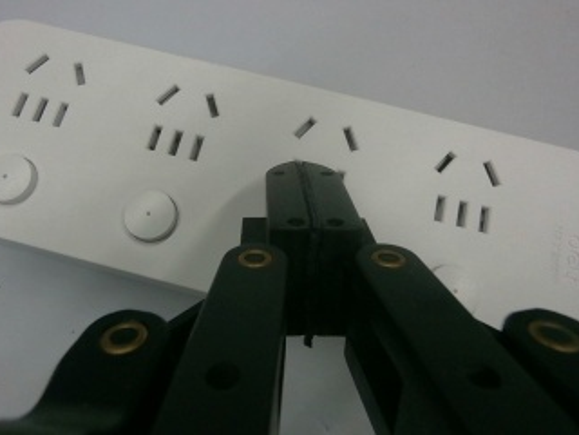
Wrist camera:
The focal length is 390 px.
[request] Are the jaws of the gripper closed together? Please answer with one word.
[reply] Yes
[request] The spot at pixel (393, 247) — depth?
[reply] roughly 0.081 metres
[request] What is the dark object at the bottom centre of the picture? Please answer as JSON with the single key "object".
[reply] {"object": "robot gripper"}
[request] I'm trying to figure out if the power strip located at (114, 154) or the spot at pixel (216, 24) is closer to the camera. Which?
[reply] the power strip located at (114, 154)
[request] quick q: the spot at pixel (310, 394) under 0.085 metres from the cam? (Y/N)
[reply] N
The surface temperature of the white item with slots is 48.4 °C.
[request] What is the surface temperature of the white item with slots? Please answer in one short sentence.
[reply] The surface temperature of the white item with slots is 48.4 °C.
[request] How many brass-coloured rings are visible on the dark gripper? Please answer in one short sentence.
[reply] There are four brass-coloured rings visible on the gripper.
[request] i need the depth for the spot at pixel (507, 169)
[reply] roughly 0.118 metres
